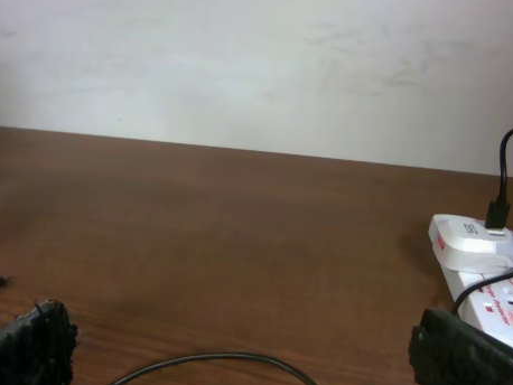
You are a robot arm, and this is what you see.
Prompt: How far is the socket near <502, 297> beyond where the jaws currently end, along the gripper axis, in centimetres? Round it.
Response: Approximately 17 centimetres.

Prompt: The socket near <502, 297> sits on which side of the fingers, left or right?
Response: Right.

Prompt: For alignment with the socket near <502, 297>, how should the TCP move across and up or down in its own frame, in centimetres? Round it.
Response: 22 centimetres to the right; 14 centimetres down.

